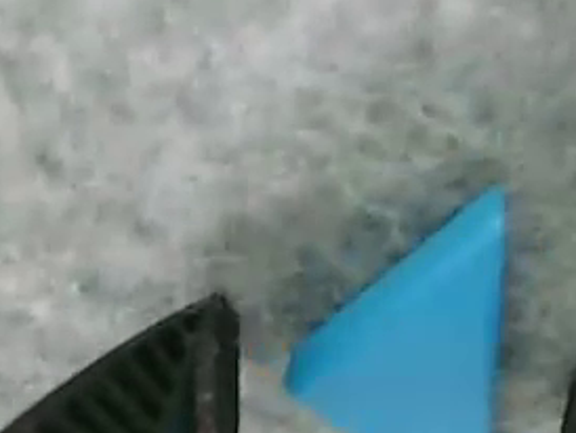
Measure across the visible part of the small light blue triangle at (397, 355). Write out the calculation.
Real size ≈ 2.7 cm
Edge pixels: (292, 349), (500, 361)
Size in the image = sqrt((500 - 292)^2 + (361 - 349)^2) = 208 px
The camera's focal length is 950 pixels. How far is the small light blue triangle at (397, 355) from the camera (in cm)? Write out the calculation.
Distance = focal length * real size / size in the image = 950 * 2.7 / 208 = 12.3 cm
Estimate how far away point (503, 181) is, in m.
0.114
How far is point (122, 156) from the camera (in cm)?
11.5
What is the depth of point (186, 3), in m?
0.105
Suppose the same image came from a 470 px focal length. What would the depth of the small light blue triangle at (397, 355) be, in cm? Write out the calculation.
Distance = focal length * real size / size in the image = 470 * 2.7 / 208 = 6.1 cm
